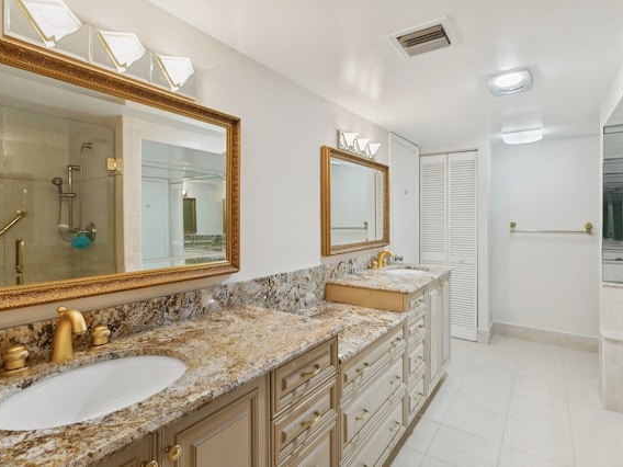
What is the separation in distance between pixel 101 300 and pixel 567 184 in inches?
173

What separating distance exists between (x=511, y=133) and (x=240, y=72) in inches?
108

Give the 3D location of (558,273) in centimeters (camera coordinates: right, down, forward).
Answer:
(275, 45, 380)

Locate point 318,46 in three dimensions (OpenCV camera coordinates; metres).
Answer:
(0.03, -0.93, 1.69)

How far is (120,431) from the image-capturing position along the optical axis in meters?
0.69

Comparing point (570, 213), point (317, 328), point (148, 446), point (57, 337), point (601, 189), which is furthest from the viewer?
point (570, 213)

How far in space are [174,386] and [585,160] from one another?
4423 millimetres

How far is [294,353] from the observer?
1.14m

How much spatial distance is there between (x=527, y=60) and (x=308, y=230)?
156 centimetres

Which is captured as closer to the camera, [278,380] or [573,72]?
[278,380]

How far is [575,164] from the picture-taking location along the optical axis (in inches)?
145

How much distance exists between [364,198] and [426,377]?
145 centimetres

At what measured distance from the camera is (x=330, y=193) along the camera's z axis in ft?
7.98

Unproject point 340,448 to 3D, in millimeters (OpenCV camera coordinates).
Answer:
(126, 936, 1474)

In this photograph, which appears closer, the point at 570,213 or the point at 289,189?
the point at 289,189

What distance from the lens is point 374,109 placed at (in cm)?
266

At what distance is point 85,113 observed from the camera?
1.18 meters

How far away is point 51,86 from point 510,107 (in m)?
2.91

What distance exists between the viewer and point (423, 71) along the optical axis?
197 cm

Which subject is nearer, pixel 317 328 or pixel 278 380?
pixel 278 380

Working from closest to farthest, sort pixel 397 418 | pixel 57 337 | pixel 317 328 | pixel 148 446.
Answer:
pixel 148 446, pixel 57 337, pixel 317 328, pixel 397 418

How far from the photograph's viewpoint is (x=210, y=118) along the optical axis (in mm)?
1586

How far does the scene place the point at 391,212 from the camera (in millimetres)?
3385
